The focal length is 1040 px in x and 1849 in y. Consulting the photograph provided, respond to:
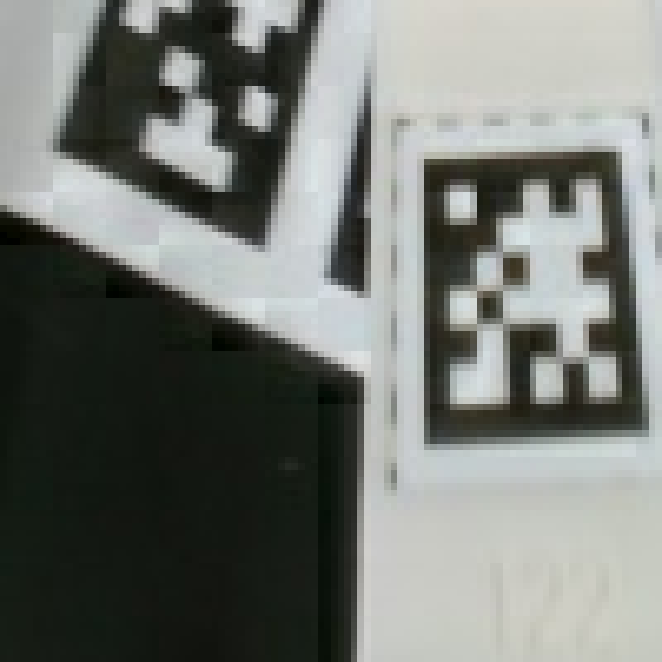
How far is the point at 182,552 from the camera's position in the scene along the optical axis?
0.214m

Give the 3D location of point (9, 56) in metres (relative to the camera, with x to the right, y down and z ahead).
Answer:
(-0.072, -0.035, 0.251)

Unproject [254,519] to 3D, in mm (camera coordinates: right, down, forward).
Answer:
(-15, 21, 215)

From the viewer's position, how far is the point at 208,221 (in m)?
0.237

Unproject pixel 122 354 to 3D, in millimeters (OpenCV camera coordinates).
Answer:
(-43, 3, 227)

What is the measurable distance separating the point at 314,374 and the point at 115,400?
40 millimetres

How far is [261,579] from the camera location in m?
0.211

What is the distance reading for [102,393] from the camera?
22.5 centimetres

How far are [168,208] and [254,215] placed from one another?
1.9 centimetres

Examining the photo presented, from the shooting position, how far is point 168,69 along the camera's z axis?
250 mm

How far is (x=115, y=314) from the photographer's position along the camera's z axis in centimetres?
23.0

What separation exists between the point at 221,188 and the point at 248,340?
0.077 feet

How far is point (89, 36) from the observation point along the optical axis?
253mm

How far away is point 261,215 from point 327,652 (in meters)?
0.060

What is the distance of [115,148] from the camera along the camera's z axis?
24.3 centimetres

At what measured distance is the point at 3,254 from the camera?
0.770ft

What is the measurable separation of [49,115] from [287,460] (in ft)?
0.239
